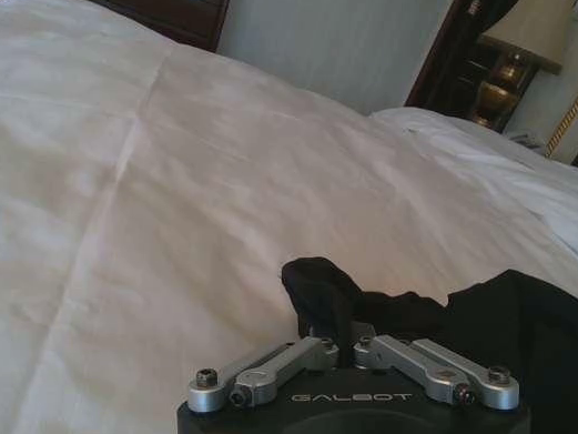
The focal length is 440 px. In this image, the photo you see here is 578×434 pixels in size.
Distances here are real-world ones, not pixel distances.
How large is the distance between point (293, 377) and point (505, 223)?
674 millimetres

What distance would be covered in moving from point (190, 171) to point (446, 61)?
328.0cm

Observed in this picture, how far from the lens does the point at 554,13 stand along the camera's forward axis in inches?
77.07

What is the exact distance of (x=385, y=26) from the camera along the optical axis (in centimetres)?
321.8

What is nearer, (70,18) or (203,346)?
(203,346)

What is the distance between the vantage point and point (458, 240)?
569mm

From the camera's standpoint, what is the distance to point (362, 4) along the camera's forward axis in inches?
122.97

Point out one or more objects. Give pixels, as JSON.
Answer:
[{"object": "black fabric", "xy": [324, 291]}]

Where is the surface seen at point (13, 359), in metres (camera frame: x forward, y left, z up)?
(0.200, 0.123, -0.064)

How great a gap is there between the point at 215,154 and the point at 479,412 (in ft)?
1.461

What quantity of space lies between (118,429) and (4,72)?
506 mm

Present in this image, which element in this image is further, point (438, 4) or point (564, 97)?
point (438, 4)

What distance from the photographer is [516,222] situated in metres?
0.796

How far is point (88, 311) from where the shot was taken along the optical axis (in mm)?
235

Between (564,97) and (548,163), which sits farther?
(564,97)

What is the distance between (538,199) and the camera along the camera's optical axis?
0.886m

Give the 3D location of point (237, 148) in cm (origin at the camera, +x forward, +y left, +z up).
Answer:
(57.9, 6.6, 8.9)

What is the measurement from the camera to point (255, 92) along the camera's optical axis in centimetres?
90.3
